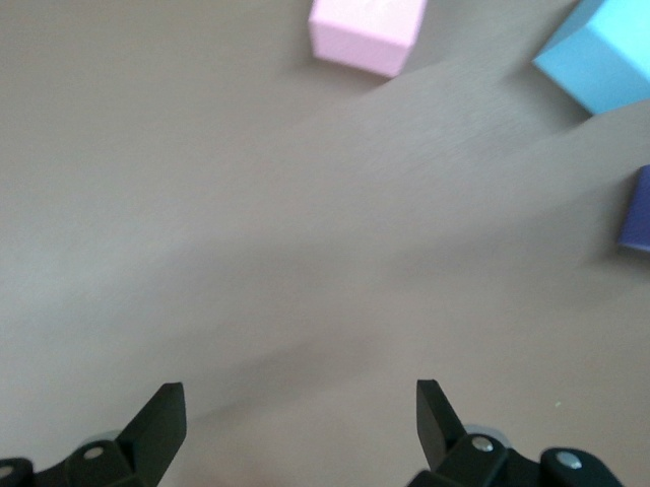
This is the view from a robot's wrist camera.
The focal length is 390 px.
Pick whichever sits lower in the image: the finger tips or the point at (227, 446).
The point at (227, 446) is lower in the image.
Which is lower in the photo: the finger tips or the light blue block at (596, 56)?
The finger tips are lower in the photo.
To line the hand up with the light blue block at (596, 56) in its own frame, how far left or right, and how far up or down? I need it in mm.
It's 170 mm to the right and 162 mm up.
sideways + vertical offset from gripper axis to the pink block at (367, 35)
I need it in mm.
In the end effector's frame, pointing the fingers straight at the pink block at (367, 35) calls for a shift of 35 mm to the right and 173 mm up.
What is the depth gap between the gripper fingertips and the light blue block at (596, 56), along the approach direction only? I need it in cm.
Around 8 cm to go.
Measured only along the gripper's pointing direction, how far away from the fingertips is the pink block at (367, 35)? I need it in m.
Estimated 0.08 m.
